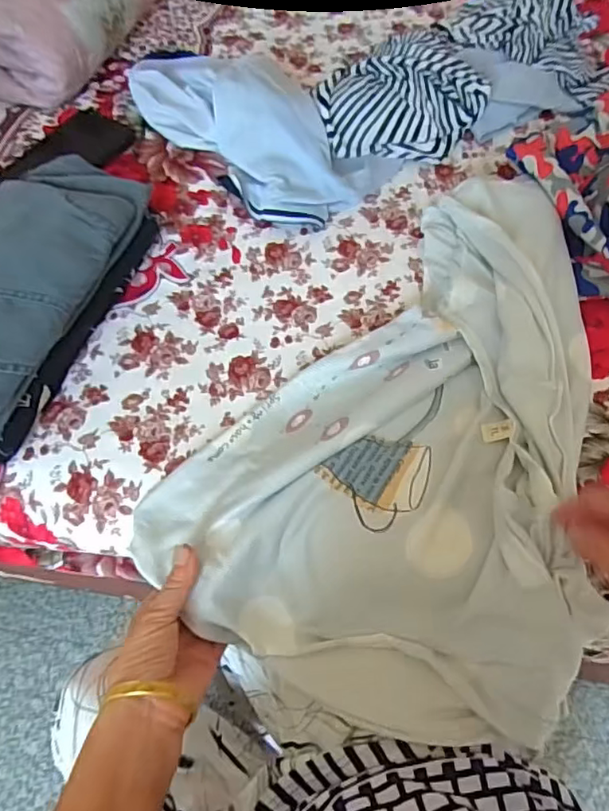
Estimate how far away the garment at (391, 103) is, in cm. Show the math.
Endpoints: (313, 93), (490, 93)
Physical span ≈ 21.2 cm
Span in the image = 490 - 313 = 177 px
Focal length ≈ 550 px
Distance = focal length * physical span / span in the image = 550 * 21.2 / 177 = 65.9 cm
